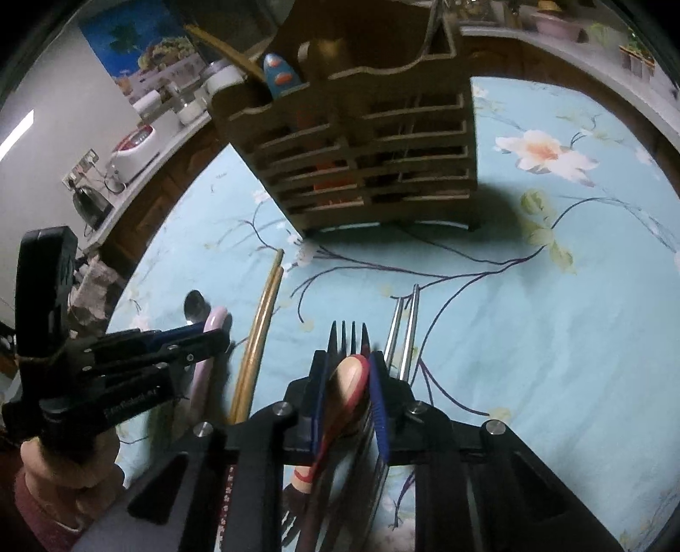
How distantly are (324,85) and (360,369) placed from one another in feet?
0.46

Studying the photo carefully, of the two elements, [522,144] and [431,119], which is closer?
[431,119]

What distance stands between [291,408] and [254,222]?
224mm

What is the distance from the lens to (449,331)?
13.2 centimetres

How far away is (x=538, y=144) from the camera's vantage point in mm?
185

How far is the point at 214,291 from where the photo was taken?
227mm

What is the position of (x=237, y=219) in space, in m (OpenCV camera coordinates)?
(-0.118, -0.066, 0.282)

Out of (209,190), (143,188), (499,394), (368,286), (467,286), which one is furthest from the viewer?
(143,188)

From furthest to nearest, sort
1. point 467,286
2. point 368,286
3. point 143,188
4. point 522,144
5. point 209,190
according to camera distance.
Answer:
point 143,188 → point 209,190 → point 522,144 → point 368,286 → point 467,286

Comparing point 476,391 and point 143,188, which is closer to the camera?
point 476,391

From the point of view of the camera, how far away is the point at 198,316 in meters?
0.21

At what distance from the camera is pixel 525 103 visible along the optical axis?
0.776ft

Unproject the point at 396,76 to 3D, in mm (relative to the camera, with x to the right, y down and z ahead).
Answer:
(25, -93, 94)

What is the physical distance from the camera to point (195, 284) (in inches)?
9.73

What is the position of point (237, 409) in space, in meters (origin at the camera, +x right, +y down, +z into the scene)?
(-0.069, 0.088, 0.149)

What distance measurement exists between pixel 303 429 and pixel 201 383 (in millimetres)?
141

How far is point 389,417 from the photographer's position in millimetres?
75

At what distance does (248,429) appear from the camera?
0.07 metres

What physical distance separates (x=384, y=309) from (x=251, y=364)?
0.10 metres

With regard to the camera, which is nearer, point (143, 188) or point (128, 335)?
point (128, 335)

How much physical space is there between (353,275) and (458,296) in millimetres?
71

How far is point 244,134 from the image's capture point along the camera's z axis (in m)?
0.14

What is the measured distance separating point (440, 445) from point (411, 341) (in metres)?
0.08
